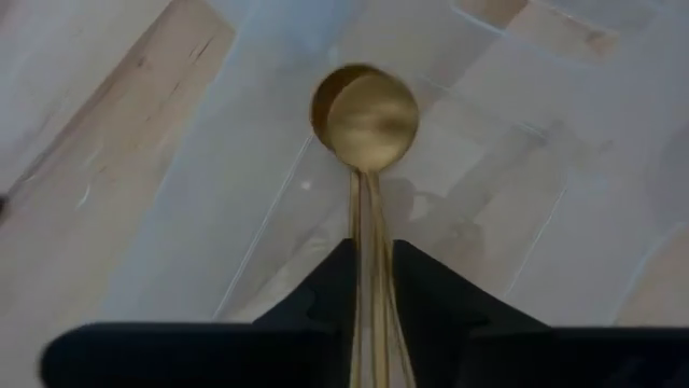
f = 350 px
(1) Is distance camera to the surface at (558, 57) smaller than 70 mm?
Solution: no
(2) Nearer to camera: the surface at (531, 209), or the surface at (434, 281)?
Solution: the surface at (434, 281)
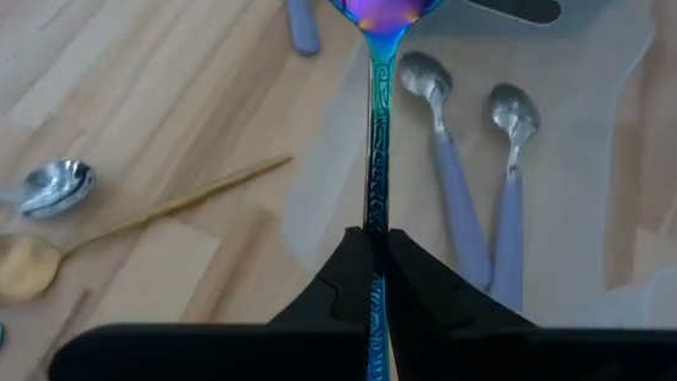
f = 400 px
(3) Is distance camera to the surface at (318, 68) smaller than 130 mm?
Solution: no
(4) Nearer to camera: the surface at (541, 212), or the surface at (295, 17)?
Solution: the surface at (541, 212)
